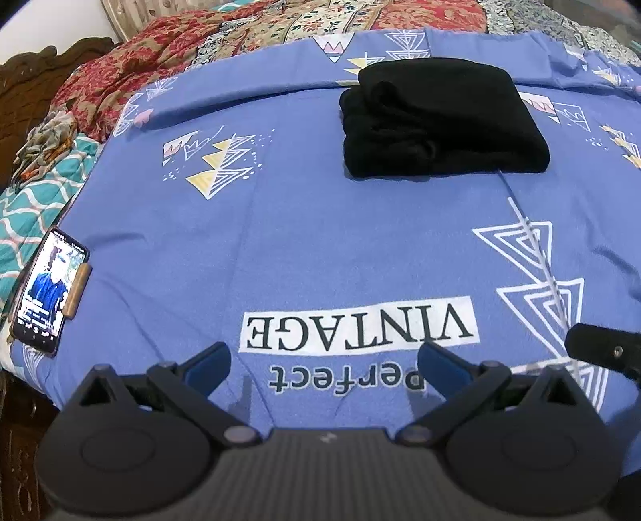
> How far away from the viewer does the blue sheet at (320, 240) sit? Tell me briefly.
Maybe 25.1cm.
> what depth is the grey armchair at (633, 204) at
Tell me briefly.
I don't see a grey armchair.
